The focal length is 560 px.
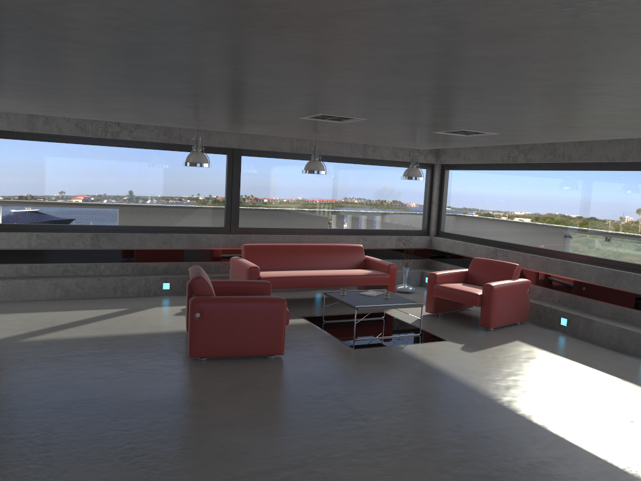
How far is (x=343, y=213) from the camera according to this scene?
10.7 meters

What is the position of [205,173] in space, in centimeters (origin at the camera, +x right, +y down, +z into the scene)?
(-198, -115, 952)

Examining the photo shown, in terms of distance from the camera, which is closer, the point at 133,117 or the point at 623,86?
the point at 623,86

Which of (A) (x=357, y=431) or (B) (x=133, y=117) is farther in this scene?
(B) (x=133, y=117)

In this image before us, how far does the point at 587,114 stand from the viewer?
15.4 ft

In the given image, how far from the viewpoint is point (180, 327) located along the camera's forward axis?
23.4 feet

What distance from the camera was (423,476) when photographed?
3777mm

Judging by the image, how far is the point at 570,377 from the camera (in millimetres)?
6019

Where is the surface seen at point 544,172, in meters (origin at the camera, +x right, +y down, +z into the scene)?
(3.65, -1.11, 9.06)

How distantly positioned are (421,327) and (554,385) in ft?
7.68

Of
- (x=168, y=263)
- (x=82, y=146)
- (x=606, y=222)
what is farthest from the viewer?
(x=168, y=263)

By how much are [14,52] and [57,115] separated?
4.22 meters

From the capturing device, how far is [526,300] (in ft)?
27.2

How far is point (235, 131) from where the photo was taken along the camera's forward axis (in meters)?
8.24

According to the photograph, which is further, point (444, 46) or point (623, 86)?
point (623, 86)

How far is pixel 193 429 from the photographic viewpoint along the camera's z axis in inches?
169

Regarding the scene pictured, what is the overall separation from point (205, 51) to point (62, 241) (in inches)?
257

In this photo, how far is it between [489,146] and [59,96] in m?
7.20

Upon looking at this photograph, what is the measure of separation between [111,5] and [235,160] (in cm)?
735

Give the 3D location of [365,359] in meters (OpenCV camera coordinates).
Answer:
(0.50, 1.34, 6.24)

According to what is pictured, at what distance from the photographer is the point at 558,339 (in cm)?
756

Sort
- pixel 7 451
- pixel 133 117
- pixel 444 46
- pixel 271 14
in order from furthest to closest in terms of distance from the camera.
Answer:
1. pixel 133 117
2. pixel 7 451
3. pixel 444 46
4. pixel 271 14

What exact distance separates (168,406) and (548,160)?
6.87 m
